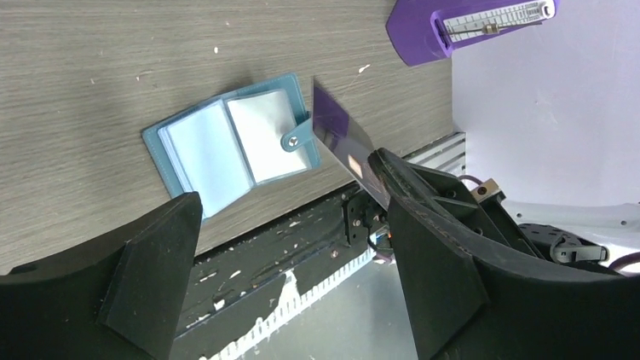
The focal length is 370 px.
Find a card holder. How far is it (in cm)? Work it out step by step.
Position in the image: (231, 146)
Opposite edges: (215, 97), (256, 186)
Apparent size = sqrt((256 - 215)^2 + (186 - 97)^2) = 98 px
True size: about 9.9 cm
Distance = focal length * true size / apparent size = 370 * 9.9 / 98 = 37.4 cm
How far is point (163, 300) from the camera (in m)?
0.11
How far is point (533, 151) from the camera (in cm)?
68.1
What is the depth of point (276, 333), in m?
0.45
